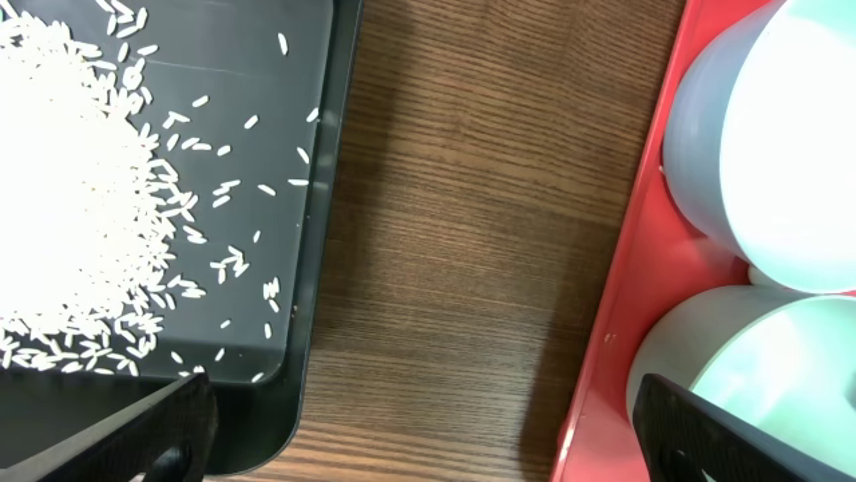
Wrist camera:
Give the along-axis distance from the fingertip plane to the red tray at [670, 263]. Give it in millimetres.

Approx. 111 millimetres.

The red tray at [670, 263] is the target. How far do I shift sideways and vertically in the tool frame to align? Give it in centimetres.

The gripper should go 11.6 centimetres right and 2.8 centimetres down.

